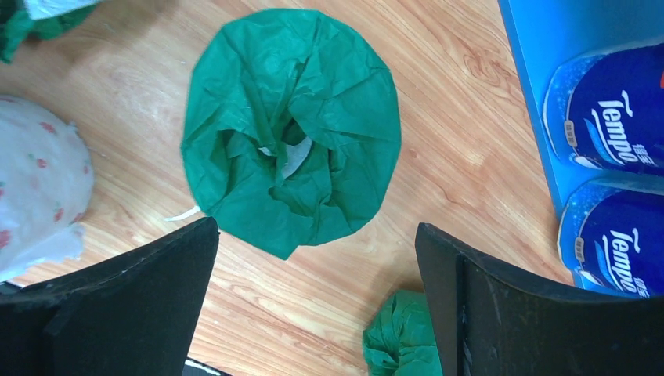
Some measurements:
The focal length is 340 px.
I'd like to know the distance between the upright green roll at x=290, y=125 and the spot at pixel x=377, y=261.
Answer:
19.4 centimeters
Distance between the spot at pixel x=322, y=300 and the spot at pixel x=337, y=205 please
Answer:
16.7 centimeters
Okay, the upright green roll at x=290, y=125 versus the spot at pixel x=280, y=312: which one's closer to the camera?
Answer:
the upright green roll at x=290, y=125
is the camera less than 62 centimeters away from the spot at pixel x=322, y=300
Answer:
yes
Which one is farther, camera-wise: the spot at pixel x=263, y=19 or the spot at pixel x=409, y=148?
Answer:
the spot at pixel x=409, y=148
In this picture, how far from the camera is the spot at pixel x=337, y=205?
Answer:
17.6 centimeters
